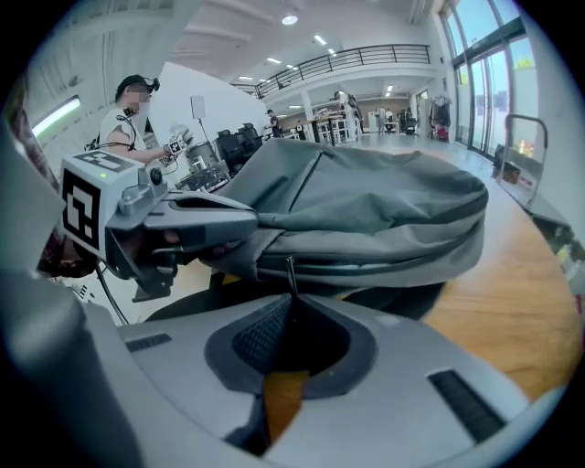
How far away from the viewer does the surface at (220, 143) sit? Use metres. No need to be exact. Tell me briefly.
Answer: About 2.7 m from the camera.
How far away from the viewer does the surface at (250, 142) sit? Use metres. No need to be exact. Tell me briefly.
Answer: About 3.0 m from the camera.
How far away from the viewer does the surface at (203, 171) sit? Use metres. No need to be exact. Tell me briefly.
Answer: About 1.3 m from the camera.
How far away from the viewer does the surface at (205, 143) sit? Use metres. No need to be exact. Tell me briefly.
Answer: About 2.4 m from the camera.
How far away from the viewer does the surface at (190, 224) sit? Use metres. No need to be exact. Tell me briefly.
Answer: About 0.1 m from the camera.
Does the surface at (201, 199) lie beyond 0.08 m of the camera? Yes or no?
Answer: yes
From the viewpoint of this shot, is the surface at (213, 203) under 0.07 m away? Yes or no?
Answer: no
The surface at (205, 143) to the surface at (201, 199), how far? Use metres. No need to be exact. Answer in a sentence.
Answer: I get 3.5 m.
